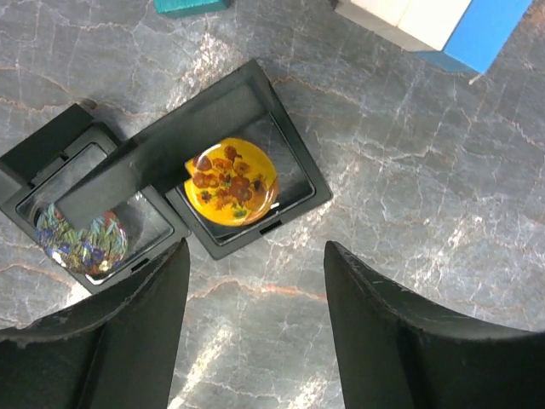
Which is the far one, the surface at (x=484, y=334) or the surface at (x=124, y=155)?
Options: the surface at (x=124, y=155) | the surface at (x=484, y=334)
the surface at (x=124, y=155)
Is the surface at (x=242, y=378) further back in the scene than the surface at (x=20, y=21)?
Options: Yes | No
Yes
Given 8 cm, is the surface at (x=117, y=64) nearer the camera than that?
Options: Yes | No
No
